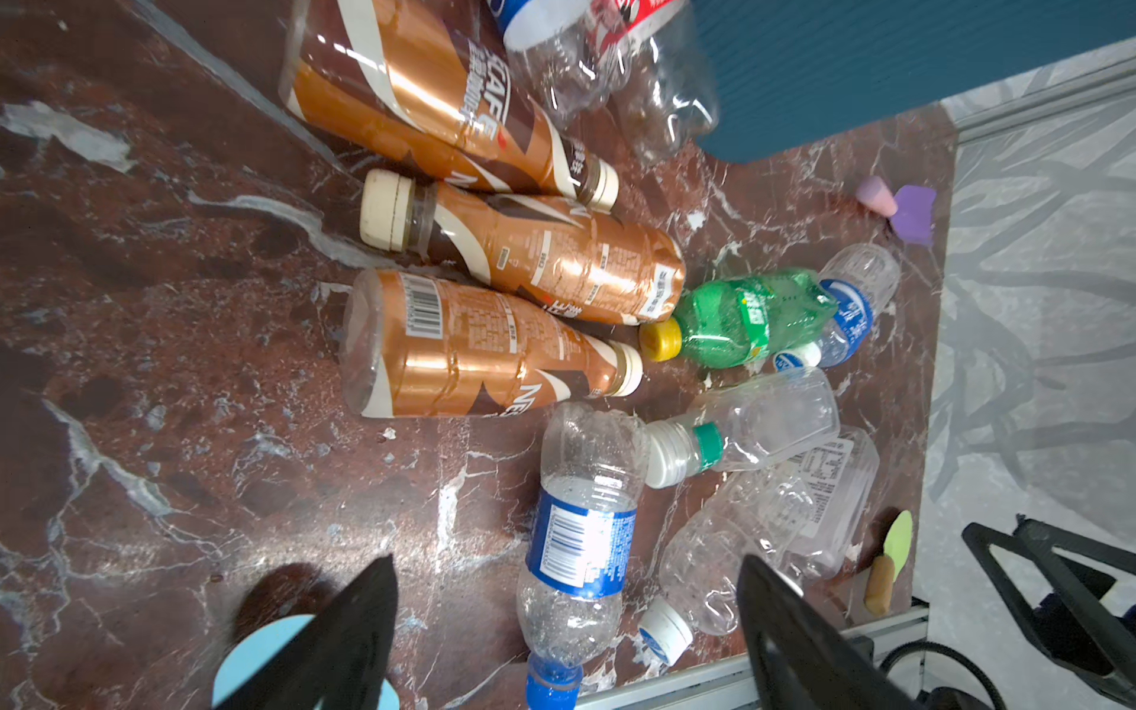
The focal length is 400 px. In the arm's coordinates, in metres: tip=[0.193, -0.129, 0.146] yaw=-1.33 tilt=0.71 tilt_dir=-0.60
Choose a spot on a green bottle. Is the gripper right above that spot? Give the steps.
Green bottle: at (739, 319)
Spot straight below the gripper: (418, 454)
Error right in the picture ≈ 0.203 m
Error up in the picture ≈ 0.071 m
Picture right, in the arm's axes = (cos(yaw), sin(yaw)) = (cos(-1.33), sin(-1.33)) = (0.238, -0.971)
Picture up, in the arm's axes = (-sin(yaw), cos(yaw)) = (0.971, 0.238)
Move = error right × picture right + error up × picture up = 0.203 × (0.238, -0.971) + 0.071 × (0.971, 0.238) = (0.117, -0.180) m
Goal = tip + move = (0.193, -0.129) + (0.117, -0.180) = (0.310, -0.309) m
Distance to move = √(0.117² + (-0.180)²) = 0.215 m
Lined up (within 0.02 m)? 0.215 ≥ 0.02, so no
